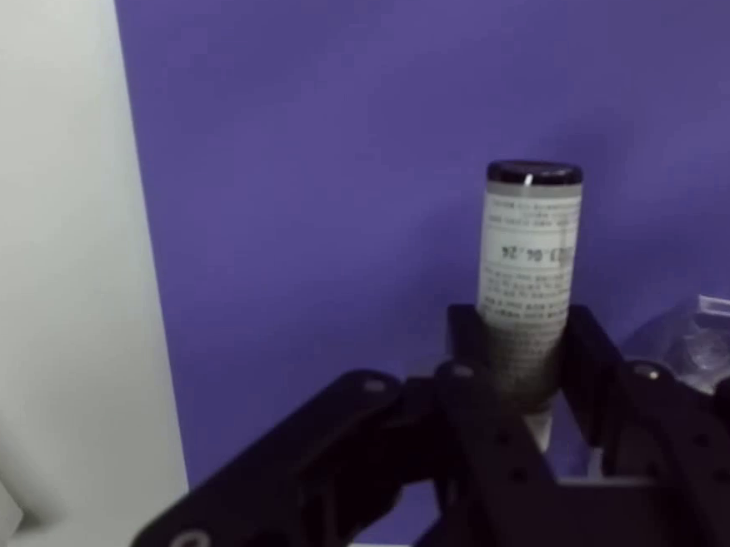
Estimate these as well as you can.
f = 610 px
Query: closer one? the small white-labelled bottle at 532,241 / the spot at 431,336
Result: the small white-labelled bottle at 532,241
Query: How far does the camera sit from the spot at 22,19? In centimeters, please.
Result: ~19.8 cm
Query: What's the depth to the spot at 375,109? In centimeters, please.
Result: ~19.8 cm
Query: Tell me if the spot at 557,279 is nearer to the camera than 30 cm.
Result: yes
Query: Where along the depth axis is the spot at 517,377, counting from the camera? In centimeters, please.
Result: ~15.5 cm
